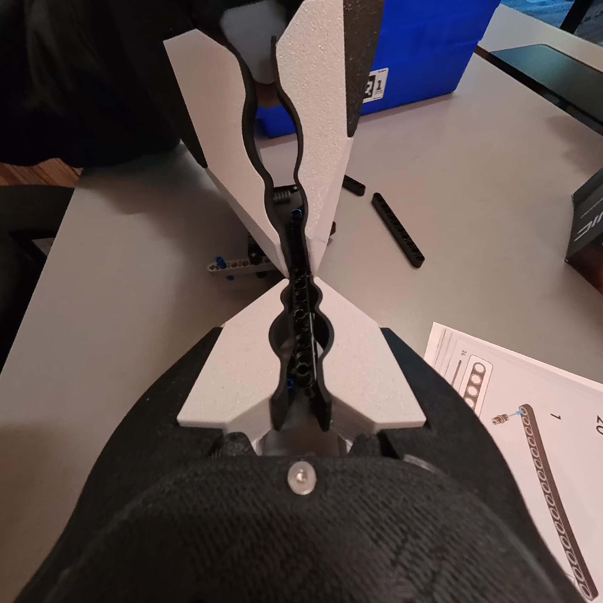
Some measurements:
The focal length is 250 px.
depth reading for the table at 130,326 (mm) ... 190
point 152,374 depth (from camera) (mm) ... 171
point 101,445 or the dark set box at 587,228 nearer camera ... point 101,445
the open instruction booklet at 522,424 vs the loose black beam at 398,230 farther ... loose black beam
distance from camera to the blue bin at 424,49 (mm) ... 283
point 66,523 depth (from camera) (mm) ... 132
